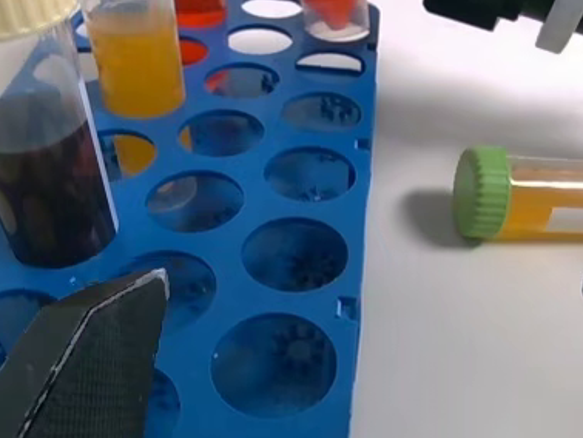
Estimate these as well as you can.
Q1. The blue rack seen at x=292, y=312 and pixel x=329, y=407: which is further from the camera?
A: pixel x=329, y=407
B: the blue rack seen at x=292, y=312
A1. B: the blue rack seen at x=292, y=312

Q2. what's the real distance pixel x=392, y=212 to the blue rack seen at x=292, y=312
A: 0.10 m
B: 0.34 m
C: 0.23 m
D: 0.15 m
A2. A: 0.10 m

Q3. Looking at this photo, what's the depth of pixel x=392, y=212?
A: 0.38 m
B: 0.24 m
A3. B: 0.24 m

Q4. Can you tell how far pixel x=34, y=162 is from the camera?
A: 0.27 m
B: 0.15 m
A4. B: 0.15 m

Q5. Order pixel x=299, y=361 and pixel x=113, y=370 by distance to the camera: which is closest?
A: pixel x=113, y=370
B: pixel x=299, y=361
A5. A: pixel x=113, y=370

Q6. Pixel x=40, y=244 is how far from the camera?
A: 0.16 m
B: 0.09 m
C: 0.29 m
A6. A: 0.16 m

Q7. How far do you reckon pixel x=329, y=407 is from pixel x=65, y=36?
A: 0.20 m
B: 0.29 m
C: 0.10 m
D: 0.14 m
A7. C: 0.10 m

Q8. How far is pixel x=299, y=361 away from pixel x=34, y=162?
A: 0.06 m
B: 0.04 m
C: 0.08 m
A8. C: 0.08 m

